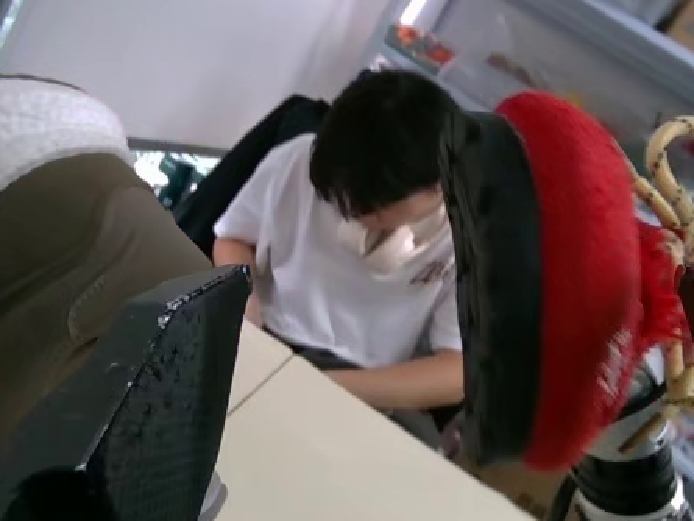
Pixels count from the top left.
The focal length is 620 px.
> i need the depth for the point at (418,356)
1.027 m
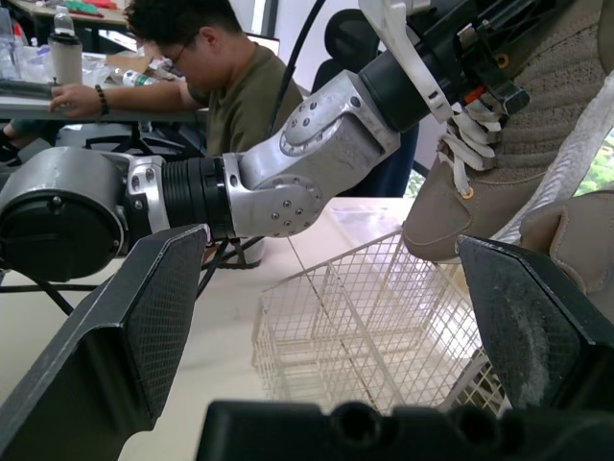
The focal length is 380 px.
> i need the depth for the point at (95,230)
0.214 m
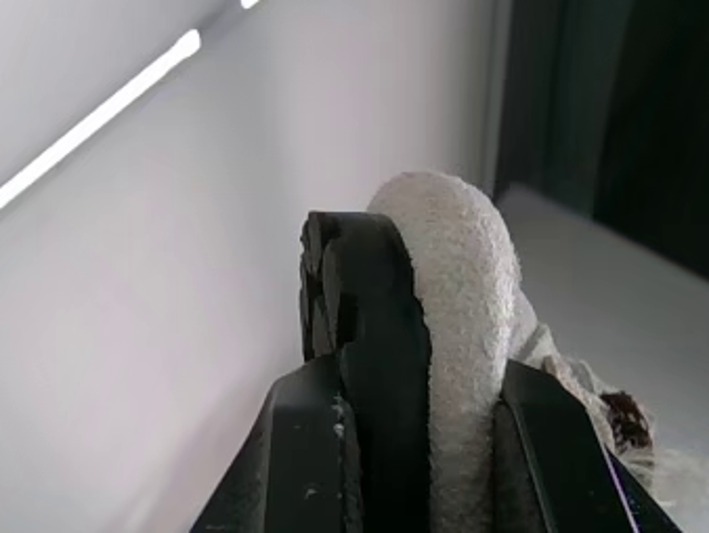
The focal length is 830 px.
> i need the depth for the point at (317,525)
0.065 m
